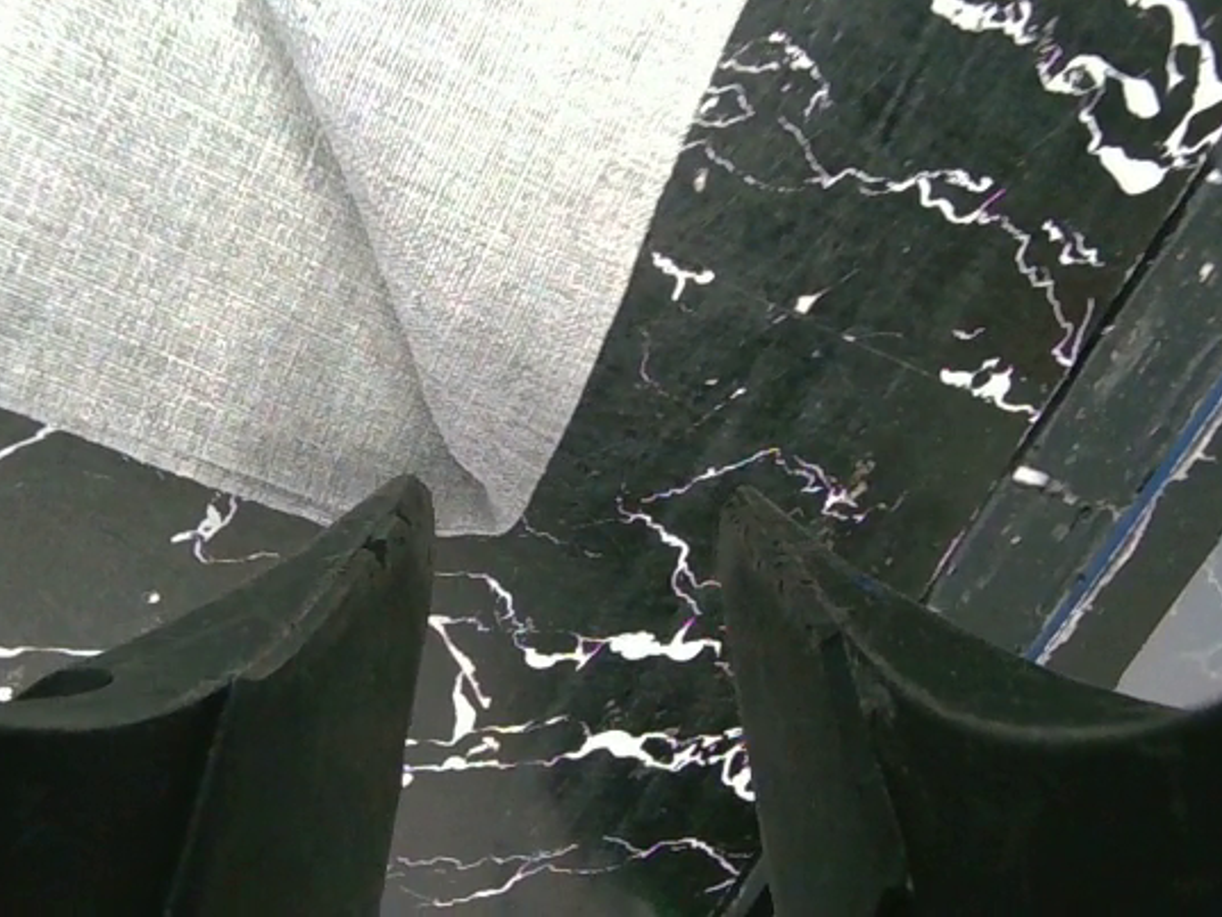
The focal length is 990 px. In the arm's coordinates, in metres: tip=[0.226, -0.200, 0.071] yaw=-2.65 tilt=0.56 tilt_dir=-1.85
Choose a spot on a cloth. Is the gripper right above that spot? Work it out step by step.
Cloth: at (167, 121)
Going straight down, the gripper lands at: (497, 397)
Gap right in the picture ≈ -0.046 m
Gap up in the picture ≈ 0.050 m
Picture right, in the arm's axes = (cos(yaw), sin(yaw)) = (cos(-2.65), sin(-2.65)) = (-0.882, -0.472)
Picture up, in the arm's axes = (-sin(yaw), cos(yaw)) = (0.472, -0.882)
Move = gap right * picture right + gap up * picture up = -0.046 * (-0.882, -0.472) + 0.050 * (0.472, -0.882) = (0.064, -0.022) m
New position = tip + move = (0.226, -0.200) + (0.064, -0.022) = (0.290, -0.222) m
Length of the move = sqrt(0.064^2 + (-0.022)^2) = 0.068 m
Lined up (within 0.02 m)? 0.068 >= 0.02, so no
